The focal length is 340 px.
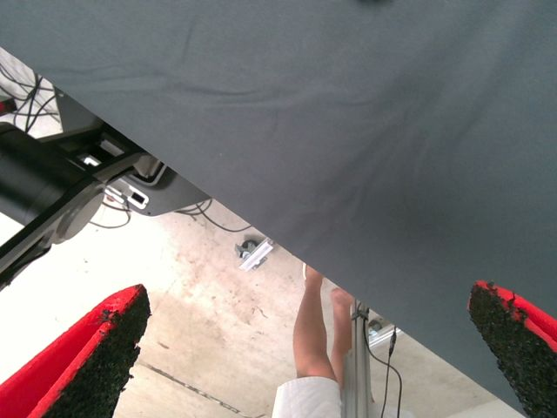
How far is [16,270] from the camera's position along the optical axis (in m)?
0.456

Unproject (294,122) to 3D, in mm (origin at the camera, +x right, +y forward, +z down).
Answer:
(10, 239, -66)

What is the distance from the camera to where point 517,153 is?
22.5 cm

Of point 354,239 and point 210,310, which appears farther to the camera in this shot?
point 210,310

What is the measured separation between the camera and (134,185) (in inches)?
39.24

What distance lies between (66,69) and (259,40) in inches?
5.73

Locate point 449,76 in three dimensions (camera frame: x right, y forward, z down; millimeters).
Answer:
(105, 206, -86)

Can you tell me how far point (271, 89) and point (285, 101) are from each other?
0.042ft

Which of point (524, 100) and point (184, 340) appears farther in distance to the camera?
point (184, 340)

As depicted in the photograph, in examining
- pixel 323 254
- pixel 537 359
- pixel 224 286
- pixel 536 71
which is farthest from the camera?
pixel 224 286

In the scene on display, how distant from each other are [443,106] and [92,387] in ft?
0.760

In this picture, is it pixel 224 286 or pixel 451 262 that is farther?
pixel 224 286

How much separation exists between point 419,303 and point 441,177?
130 millimetres

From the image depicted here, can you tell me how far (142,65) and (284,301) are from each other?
1.611m

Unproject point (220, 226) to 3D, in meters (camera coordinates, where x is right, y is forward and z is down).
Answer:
(-0.271, 1.523, 0.054)

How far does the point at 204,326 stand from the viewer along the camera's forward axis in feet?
6.536

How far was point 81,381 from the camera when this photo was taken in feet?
0.218

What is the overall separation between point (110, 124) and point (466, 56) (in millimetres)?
253

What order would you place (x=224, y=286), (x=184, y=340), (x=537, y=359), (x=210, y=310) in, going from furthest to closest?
1. (x=184, y=340)
2. (x=210, y=310)
3. (x=224, y=286)
4. (x=537, y=359)

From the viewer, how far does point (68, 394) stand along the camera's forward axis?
0.063 metres

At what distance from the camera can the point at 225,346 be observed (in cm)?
207.4

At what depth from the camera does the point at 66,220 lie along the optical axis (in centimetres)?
50.7

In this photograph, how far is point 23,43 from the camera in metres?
0.236
